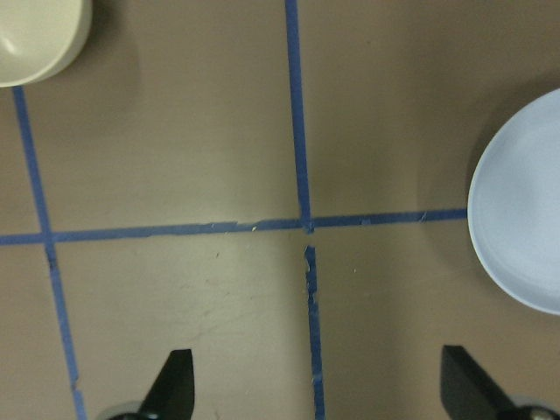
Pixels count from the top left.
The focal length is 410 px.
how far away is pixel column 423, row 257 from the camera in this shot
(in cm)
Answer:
34.6
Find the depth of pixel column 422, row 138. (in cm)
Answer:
33.2
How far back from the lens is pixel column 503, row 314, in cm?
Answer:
35.4
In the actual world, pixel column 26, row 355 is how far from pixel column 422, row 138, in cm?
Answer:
38.7
